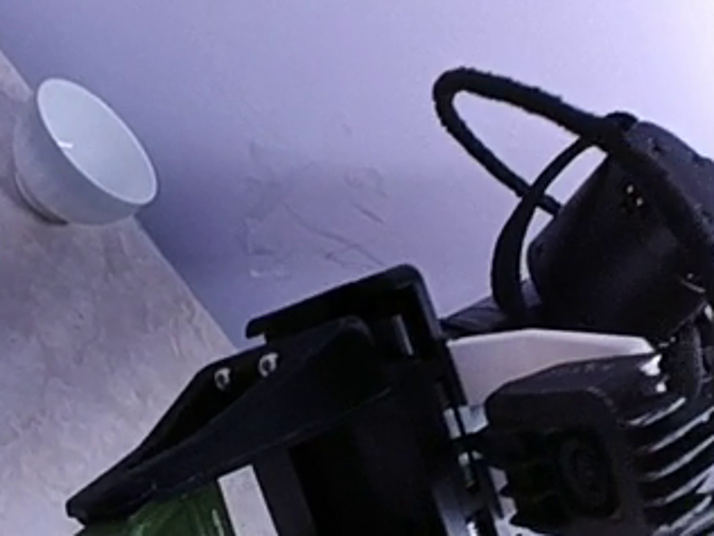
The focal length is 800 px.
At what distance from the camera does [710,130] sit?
0.687m

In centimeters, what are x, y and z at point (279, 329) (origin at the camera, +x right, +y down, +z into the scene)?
(-2.3, 1.8, 23.2)

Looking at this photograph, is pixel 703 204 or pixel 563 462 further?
pixel 703 204

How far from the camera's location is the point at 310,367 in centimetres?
18.5

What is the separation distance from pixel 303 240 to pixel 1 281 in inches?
13.23

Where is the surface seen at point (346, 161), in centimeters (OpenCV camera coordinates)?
(-0.8, -9.7, 72.7)

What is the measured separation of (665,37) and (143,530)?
663mm

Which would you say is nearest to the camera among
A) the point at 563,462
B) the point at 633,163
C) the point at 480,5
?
the point at 563,462

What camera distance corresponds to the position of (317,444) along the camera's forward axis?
0.223 meters

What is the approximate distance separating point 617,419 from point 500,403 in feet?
0.118

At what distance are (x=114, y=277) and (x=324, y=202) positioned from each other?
226mm

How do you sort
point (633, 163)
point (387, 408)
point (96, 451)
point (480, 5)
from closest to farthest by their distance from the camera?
point (387, 408), point (633, 163), point (96, 451), point (480, 5)

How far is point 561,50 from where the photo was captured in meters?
0.681

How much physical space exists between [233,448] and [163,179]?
0.606 metres

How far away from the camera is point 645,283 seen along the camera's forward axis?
0.783 ft

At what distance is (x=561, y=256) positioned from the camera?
0.832 feet

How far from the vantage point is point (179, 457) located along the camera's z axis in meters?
0.168

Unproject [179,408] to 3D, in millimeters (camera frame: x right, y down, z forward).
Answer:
(-47, 38, 208)

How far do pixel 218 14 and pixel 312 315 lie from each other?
1.788ft

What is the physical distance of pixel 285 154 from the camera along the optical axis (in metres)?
0.730

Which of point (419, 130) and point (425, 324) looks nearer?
point (425, 324)

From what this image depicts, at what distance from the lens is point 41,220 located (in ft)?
1.797

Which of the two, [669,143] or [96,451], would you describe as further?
[96,451]
